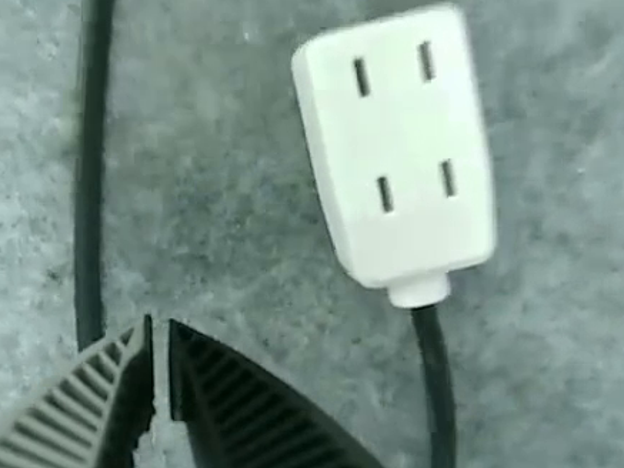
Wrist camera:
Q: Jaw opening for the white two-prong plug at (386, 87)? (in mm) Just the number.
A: 32
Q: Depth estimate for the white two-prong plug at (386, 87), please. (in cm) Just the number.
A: 11.7
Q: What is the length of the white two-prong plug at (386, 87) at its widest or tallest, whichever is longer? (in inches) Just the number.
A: 2.2
